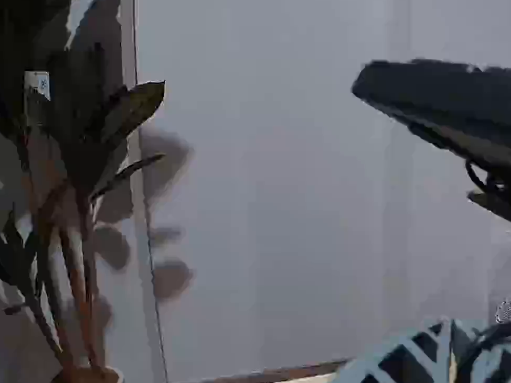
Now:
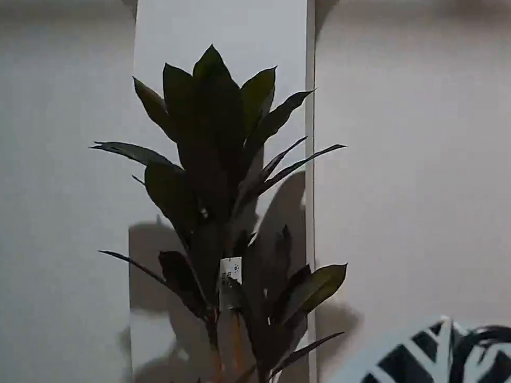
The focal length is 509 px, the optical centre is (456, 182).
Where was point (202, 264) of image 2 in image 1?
[8, 82]
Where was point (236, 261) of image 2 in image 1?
[42, 76]
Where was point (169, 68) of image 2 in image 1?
out of view
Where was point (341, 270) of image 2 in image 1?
[158, 88]
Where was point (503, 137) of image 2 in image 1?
out of view
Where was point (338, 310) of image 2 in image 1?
[164, 141]
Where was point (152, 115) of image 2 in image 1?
out of view
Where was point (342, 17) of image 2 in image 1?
out of view
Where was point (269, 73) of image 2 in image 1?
out of view
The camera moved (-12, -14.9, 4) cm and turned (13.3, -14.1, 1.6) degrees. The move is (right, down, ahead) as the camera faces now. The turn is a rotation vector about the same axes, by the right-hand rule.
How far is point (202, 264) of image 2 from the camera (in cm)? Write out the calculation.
Match in image 1: (8, 82)
Lens distortion: too large to triangulate
Depth ≈ 118.8 cm
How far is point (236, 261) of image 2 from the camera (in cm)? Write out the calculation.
Match in image 1: (42, 76)
Lens distortion: too large to triangulate
Depth ≈ 125.4 cm
